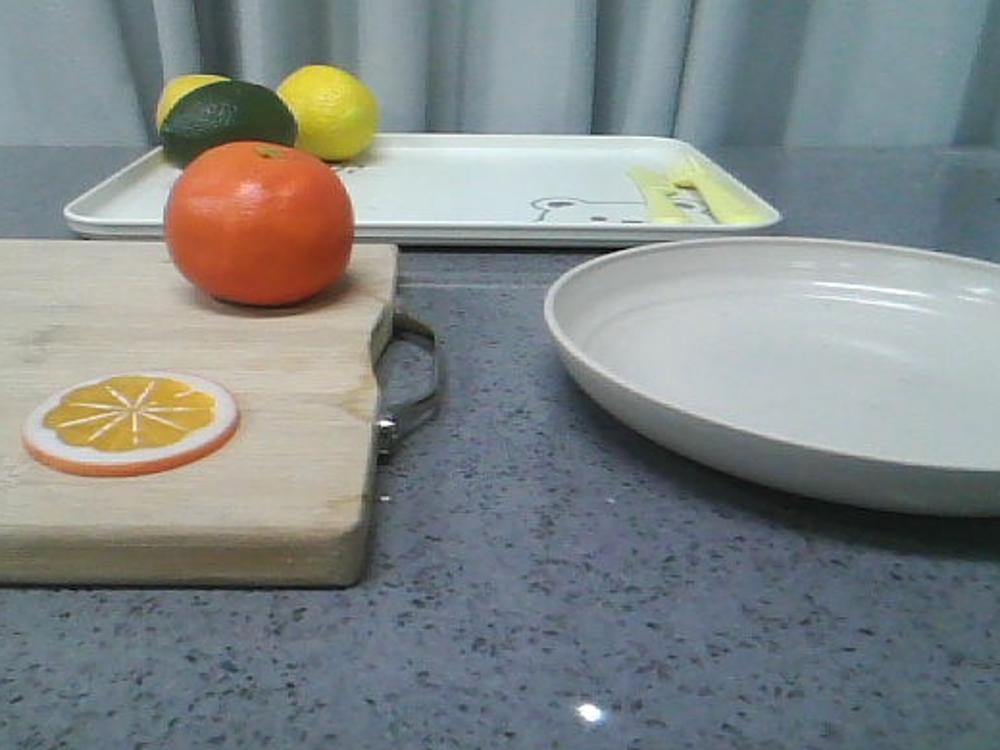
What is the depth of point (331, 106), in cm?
63.9
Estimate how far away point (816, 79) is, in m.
0.80
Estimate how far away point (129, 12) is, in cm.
78.4
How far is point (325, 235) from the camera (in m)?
0.34
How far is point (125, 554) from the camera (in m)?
0.22
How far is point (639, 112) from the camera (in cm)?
74.9
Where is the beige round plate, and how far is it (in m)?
(941, 345), 0.354 m
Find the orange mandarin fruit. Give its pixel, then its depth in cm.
(252, 224), 32.8 cm
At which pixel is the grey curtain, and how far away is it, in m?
(722, 43), 0.735 m
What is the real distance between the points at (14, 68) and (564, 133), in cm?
42.5
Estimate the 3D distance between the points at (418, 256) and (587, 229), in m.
0.09
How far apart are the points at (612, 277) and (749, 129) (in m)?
0.49
